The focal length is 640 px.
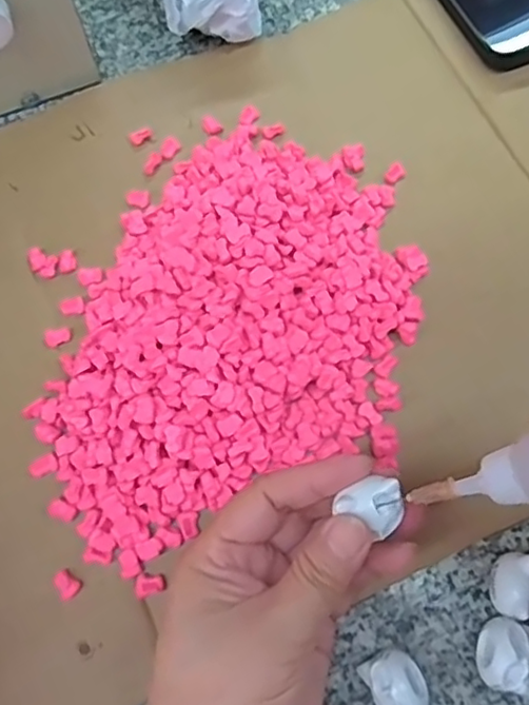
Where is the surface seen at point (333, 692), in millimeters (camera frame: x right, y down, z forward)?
(28, 138, 265)

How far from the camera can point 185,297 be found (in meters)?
0.285

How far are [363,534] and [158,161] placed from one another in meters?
0.223

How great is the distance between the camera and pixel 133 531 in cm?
27.9

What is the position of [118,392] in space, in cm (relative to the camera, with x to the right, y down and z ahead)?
(-6.3, 1.7, 27.9)

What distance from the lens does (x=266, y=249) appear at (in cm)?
29.6

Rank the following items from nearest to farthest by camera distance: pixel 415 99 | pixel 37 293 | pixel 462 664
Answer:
1. pixel 462 664
2. pixel 37 293
3. pixel 415 99

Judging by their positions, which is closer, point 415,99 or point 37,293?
point 37,293

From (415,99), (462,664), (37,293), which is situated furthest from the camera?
(415,99)

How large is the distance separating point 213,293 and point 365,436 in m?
0.094

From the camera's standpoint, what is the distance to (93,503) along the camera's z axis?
28.7 centimetres

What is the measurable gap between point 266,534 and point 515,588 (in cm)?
10.7

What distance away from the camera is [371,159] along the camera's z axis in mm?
343

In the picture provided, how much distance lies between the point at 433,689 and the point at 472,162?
10.28 inches

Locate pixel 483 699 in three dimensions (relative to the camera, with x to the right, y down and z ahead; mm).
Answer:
(89, 140, 262)

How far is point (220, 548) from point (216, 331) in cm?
9.2

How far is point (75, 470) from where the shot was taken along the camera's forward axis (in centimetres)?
28.8

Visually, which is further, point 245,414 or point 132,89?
point 132,89

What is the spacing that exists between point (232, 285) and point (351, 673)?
0.563 feet

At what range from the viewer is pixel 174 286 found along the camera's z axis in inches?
11.44

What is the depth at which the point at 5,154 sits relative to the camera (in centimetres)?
35.5

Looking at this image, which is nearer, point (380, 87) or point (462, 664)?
point (462, 664)

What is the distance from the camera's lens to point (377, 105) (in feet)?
1.181
